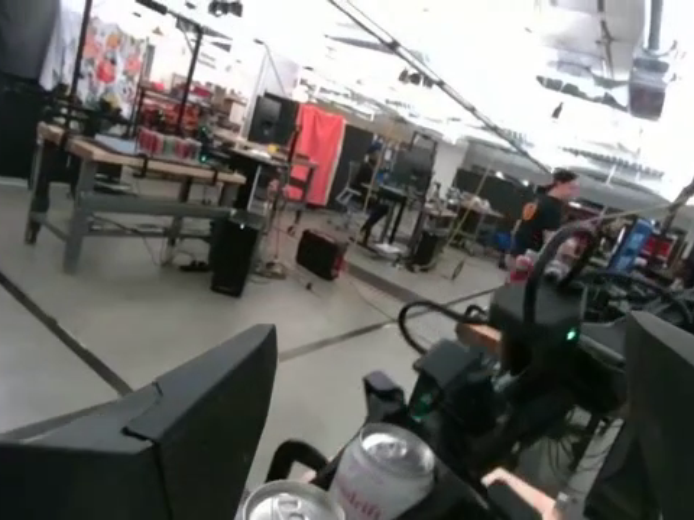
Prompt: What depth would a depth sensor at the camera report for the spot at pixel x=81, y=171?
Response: 300cm

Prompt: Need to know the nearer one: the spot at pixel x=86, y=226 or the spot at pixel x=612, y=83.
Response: the spot at pixel x=86, y=226

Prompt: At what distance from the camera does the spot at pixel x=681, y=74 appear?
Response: 383cm

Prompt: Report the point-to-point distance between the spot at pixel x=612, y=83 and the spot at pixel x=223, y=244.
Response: 421cm

